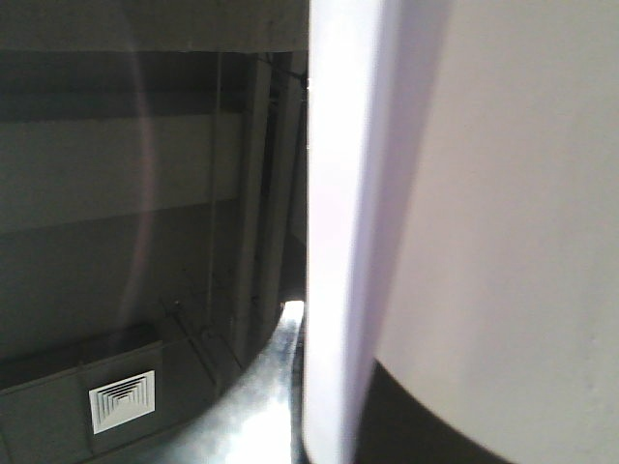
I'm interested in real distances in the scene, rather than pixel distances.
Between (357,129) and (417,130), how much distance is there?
219 mm

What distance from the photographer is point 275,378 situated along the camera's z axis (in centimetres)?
8.1

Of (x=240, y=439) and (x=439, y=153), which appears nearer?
(x=240, y=439)

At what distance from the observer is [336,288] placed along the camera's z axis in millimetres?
71

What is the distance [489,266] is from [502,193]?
0.041m

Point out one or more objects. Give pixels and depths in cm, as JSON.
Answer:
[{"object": "paper", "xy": [503, 193], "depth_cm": 24.8}]

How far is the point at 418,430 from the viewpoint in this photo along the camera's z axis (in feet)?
0.215

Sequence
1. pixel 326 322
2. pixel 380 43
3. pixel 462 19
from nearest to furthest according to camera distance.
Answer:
pixel 380 43 → pixel 326 322 → pixel 462 19

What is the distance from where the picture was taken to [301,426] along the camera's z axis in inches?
2.62

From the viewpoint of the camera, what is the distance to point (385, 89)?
0.066 meters

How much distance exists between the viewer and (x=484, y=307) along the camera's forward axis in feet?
0.883

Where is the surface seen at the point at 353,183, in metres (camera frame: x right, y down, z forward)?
(0.006, -0.004, 0.065)

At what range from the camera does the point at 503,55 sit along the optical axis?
225 millimetres

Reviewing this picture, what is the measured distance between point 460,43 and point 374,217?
0.604ft

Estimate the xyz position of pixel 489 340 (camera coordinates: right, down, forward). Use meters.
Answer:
(0.103, 0.072, 0.275)

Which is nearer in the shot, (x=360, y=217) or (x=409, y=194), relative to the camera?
(x=360, y=217)

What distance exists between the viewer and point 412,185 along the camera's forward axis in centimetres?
28.7
